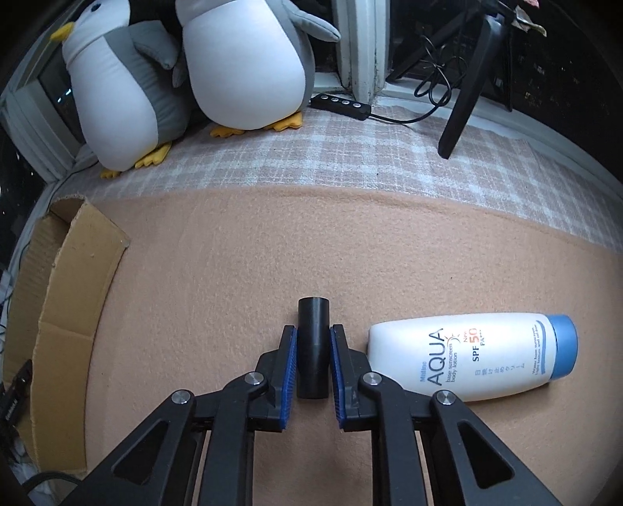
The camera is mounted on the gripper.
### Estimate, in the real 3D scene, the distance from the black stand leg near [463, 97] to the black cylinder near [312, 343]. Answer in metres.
0.223 metres

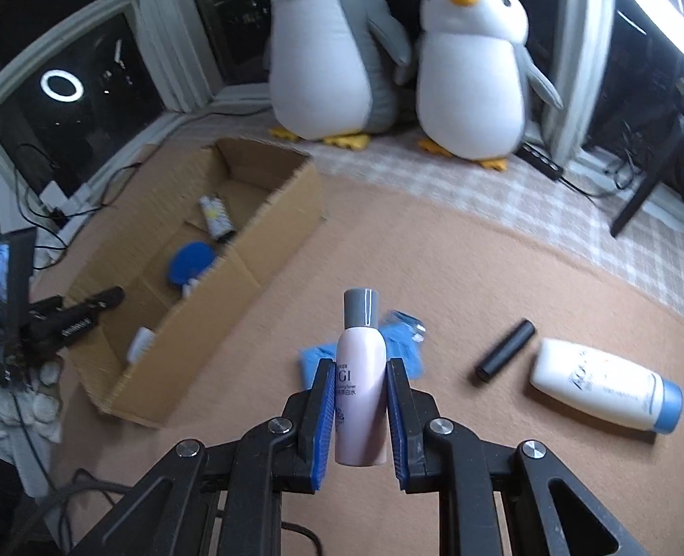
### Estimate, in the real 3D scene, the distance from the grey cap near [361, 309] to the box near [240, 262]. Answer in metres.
0.127 metres

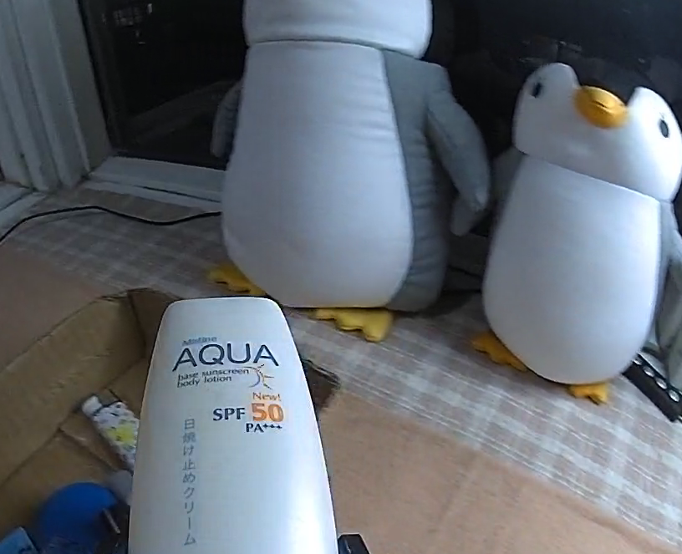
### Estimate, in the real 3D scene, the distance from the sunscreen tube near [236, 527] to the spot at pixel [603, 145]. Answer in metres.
0.271 metres

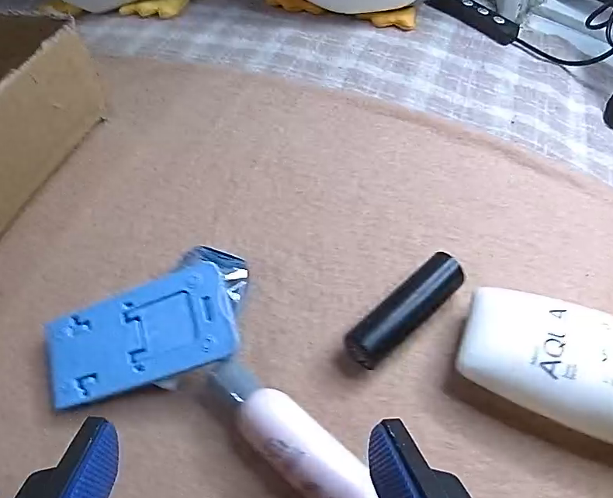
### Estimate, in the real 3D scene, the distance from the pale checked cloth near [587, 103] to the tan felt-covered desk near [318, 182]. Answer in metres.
0.192 metres

